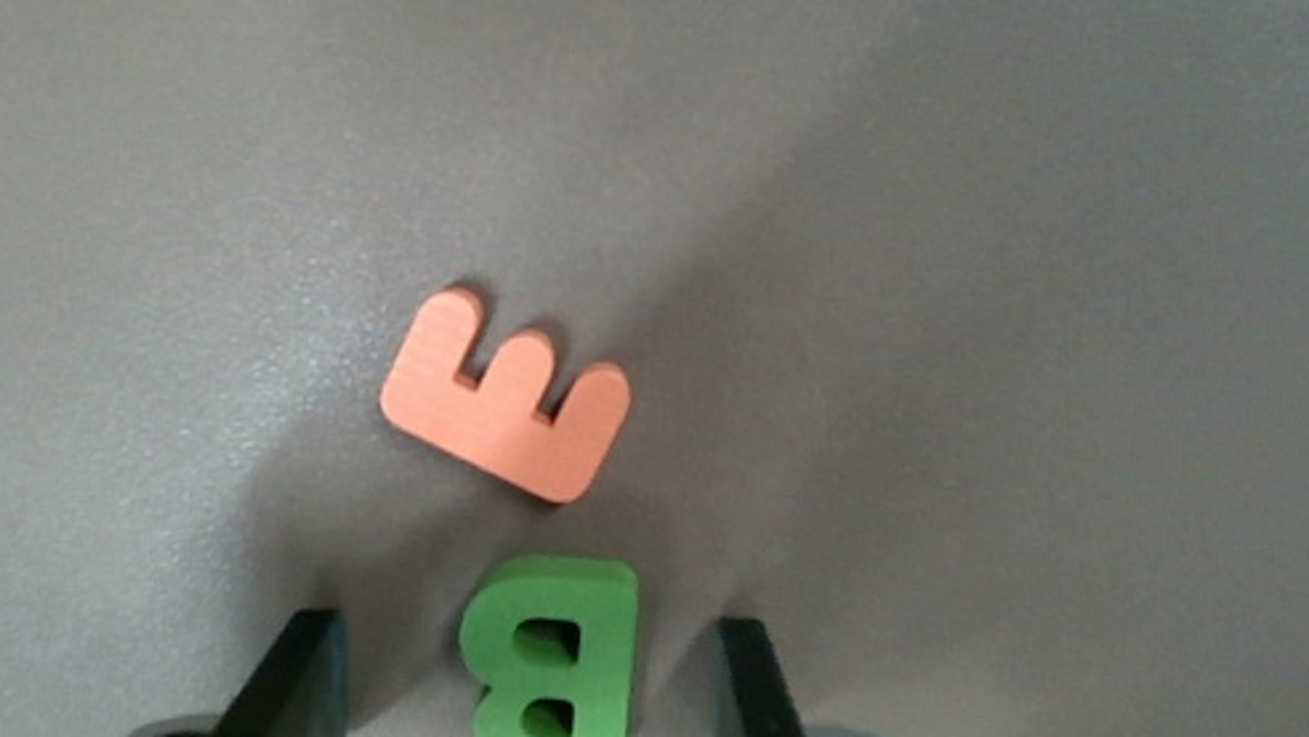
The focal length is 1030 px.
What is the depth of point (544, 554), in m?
0.152
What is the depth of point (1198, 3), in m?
0.141
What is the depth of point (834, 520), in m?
0.150
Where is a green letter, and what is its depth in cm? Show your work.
Position in the image: (549, 623)
Opposite edges: (467, 665), (632, 673)
Span in the image = √((632 − 467)² + (673 − 665)²) = 165 px
Physical span ≈ 2.4 cm
Depth = focal length × physical span ÷ span in the image = 1030 × 2.4 ÷ 165 = 15.0 cm
